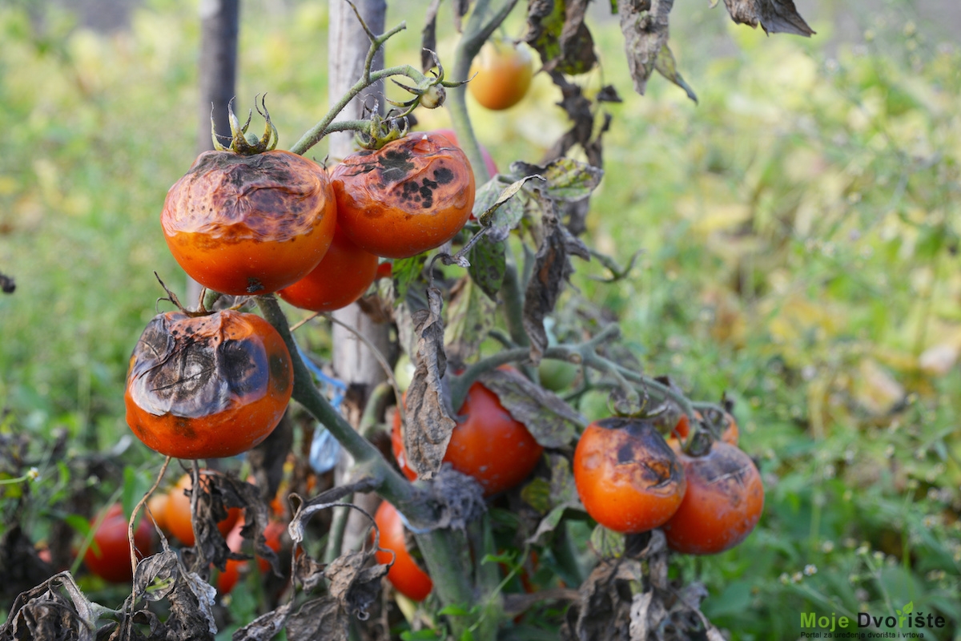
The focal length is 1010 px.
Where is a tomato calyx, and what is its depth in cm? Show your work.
Position in the image: (241, 133)
Edge pixels: (211, 134), (275, 129)
Span in pixels = √((275 - 211)² + (134 - 129)²) = 64 px
True span ≈ 2.5 cm
Depth = focal length × true span / span in pixels = 1010 × 2.5 / 64 = 39.5 cm
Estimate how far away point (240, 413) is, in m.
0.40
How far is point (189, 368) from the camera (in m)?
0.40
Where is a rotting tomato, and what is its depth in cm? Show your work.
Position in the image: (249, 219)
Edge pixels: (164, 231), (335, 210)
Span in pixels = √((335 - 164)² + (231 - 210)²) = 172 px
True span ≈ 6.5 cm
Depth = focal length × true span / span in pixels = 1010 × 6.5 / 172 = 38.2 cm
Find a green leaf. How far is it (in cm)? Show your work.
Position in the image: (562, 178)
Edge pixels: (510, 171), (600, 183)
Span in pixels = √((600 - 510)² + (183 - 171)²) = 91 px
True span ≈ 4.4 cm
Depth = focal length × true span / span in pixels = 1010 × 4.4 / 91 = 48.8 cm
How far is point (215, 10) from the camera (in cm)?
71.3
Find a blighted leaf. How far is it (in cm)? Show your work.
Position in the image: (428, 393)
Edge pixels: (424, 477), (431, 288)
Span in pixels = √((431 - 424)² + (477 - 288)²) = 189 px
True span ≈ 8.5 cm
Depth = focal length × true span / span in pixels = 1010 × 8.5 / 189 = 45.4 cm
